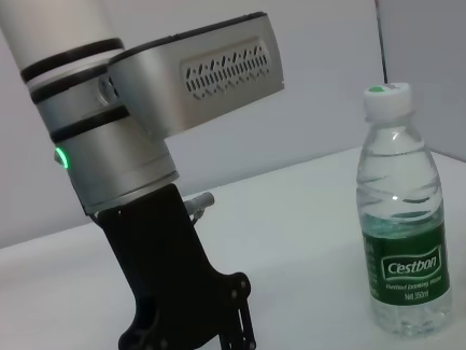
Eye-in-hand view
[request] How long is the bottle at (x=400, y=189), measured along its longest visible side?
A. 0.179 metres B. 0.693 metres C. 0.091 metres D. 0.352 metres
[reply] A
